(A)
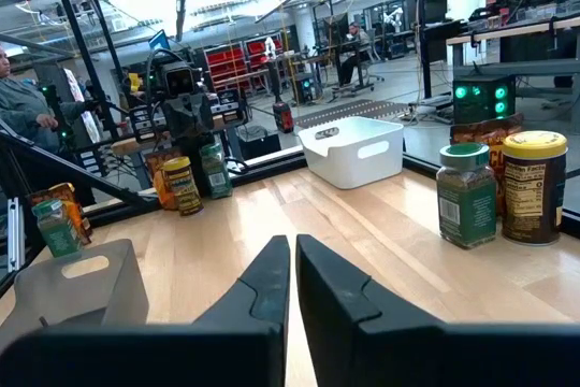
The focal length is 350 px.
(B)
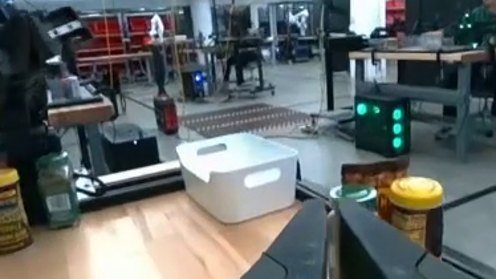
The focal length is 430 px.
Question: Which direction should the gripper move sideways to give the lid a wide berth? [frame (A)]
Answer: left

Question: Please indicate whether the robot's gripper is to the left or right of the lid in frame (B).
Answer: left

